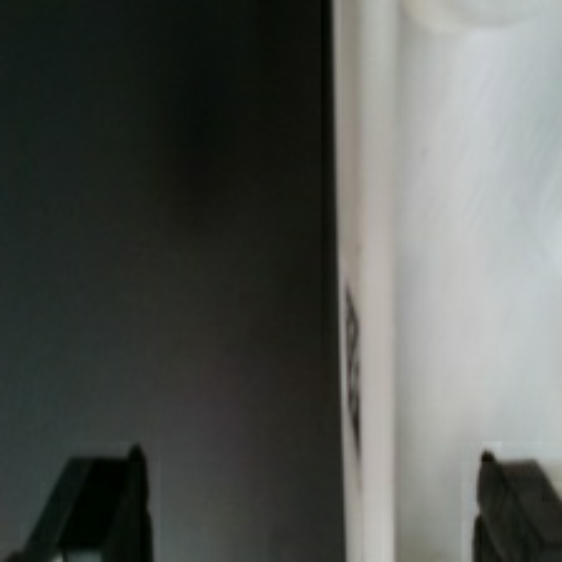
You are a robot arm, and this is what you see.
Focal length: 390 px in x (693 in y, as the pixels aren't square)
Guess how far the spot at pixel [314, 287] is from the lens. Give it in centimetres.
10.6 centimeters.

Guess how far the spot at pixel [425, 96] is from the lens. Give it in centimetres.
9.3 centimeters.

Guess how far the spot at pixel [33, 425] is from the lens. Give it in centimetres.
11.3 centimeters.

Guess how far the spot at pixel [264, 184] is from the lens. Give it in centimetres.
10.1 centimeters.

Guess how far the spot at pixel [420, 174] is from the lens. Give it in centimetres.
9.7 centimeters.

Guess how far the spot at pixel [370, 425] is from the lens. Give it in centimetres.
8.0 centimeters.

